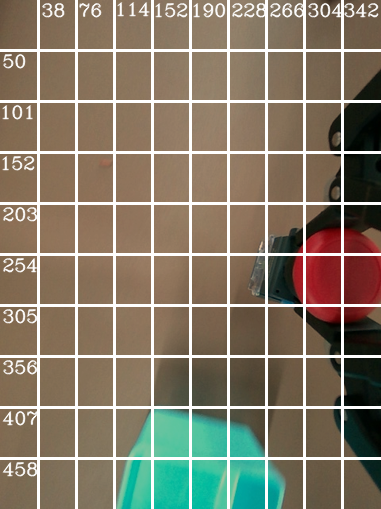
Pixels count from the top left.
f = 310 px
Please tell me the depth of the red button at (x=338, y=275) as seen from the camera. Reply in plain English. The range from the camera to the red button at (x=338, y=275) is 108 mm.
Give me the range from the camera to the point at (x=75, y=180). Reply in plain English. The point at (x=75, y=180) has a depth from the camera of 280 mm.
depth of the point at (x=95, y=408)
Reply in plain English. Measured from the camera, the point at (x=95, y=408) is 278 mm away.
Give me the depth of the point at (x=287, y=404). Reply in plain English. The estimated depth of the point at (x=287, y=404) from the camera is 290 mm.
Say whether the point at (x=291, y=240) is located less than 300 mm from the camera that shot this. Yes
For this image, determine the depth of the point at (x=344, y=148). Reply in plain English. Seen from the camera, the point at (x=344, y=148) lies at a depth of 97 mm.
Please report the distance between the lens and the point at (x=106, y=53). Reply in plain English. Looking through the camera, the point at (x=106, y=53) is about 283 mm away.
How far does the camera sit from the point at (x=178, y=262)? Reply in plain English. From the viewpoint of this photo, the point at (x=178, y=262) is 285 mm away.
